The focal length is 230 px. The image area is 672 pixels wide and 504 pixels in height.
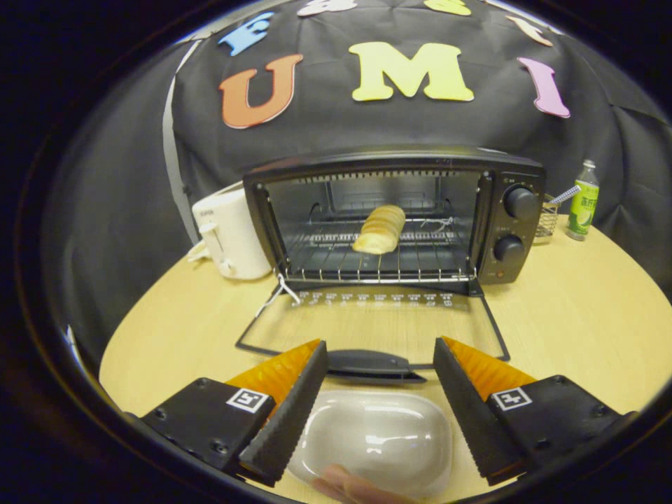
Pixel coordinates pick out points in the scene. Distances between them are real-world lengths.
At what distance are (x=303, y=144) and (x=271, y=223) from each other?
0.42 metres

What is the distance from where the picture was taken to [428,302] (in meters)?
0.26

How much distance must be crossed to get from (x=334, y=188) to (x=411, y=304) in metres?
0.30

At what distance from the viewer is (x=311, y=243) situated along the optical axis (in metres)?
0.36

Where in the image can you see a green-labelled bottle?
[584,201]

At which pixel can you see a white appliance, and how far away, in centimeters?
(229, 234), 31.5 centimeters

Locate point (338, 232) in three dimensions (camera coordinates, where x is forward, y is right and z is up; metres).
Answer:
(0.383, 0.003, 0.038)

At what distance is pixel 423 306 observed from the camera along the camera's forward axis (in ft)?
0.83

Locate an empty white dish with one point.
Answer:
[376, 441]

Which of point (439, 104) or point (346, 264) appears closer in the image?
point (346, 264)

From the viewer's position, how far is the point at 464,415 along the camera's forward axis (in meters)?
0.06

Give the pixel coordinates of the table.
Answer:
(579, 315)

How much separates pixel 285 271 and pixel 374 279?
120 millimetres

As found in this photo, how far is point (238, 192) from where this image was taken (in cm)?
31.1

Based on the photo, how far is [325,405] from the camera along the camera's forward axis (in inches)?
6.16

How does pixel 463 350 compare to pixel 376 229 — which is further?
pixel 376 229

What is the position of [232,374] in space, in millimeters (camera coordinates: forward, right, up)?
(206, -127, -154)

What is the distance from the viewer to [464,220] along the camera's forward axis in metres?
0.25

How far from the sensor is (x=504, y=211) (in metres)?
0.18

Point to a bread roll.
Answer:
(380, 228)

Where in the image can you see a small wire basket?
(547, 220)

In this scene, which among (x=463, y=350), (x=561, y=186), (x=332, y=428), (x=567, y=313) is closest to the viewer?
(x=463, y=350)

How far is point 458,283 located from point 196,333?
0.37 m
